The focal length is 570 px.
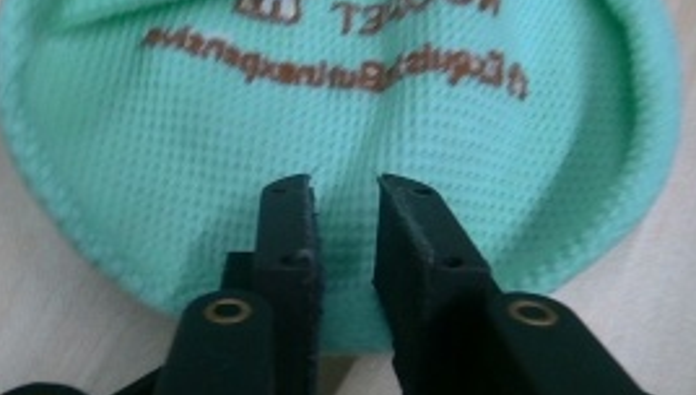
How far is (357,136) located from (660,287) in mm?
76

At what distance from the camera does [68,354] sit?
0.337ft

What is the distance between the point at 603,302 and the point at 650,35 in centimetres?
5.7

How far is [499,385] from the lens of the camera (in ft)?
0.221

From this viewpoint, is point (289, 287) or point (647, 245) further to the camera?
point (647, 245)

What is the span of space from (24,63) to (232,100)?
0.036 m

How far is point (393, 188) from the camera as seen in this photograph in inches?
3.71

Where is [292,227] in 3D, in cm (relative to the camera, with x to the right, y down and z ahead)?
(-0.8, 0.4, 8.2)

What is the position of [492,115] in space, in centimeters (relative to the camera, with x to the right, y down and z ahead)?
(2.7, -1.5, 10.8)

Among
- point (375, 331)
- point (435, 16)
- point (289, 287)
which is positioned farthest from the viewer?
point (435, 16)

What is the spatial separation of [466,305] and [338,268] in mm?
28

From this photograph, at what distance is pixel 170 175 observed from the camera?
9.6 cm

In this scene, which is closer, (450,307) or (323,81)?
(450,307)

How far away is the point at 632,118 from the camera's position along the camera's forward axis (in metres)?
0.120

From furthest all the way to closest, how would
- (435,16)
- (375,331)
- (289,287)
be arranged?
(435,16) > (375,331) > (289,287)

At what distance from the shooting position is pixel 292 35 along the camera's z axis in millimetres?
113

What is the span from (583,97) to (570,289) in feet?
0.133

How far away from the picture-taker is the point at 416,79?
0.104 meters

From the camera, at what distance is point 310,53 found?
0.112 m

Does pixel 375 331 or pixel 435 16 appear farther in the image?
pixel 435 16

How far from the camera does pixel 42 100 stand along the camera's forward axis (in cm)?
9.2

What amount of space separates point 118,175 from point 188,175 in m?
0.012

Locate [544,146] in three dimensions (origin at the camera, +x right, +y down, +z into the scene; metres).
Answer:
(0.038, -0.010, 0.114)
